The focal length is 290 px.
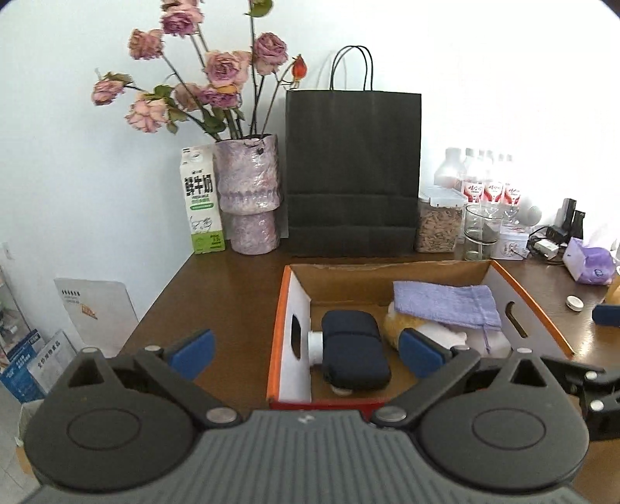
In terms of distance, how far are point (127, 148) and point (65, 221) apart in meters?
0.397

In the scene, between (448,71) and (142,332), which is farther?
(448,71)

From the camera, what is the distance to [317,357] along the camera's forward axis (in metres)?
0.307

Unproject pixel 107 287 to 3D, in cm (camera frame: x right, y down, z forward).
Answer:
(-68.6, 10.0, 82.0)

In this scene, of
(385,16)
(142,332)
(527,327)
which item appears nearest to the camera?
(527,327)

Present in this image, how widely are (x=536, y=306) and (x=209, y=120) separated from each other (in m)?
0.602

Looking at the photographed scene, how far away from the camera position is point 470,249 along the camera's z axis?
54.7 centimetres

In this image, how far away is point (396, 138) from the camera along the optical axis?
1.574 feet

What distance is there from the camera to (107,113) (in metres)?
0.564

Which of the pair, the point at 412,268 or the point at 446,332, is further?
the point at 412,268

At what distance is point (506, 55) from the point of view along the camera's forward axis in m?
0.441

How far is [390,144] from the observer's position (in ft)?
1.598

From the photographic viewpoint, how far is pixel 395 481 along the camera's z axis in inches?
1.51

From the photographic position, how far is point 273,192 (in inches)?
21.99

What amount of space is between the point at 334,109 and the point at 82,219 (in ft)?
2.664

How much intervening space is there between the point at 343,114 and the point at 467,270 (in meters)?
0.345

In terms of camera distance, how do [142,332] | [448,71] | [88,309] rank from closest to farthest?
[142,332] < [448,71] < [88,309]

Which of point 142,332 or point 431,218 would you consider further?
point 431,218

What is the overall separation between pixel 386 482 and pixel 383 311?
39.5 centimetres

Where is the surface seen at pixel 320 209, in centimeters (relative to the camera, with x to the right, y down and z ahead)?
(2.6, -9.6, 55.4)

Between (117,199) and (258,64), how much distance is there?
0.565 metres

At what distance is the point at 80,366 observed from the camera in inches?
2.67

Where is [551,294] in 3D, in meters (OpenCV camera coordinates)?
(0.476, 0.069, 0.413)
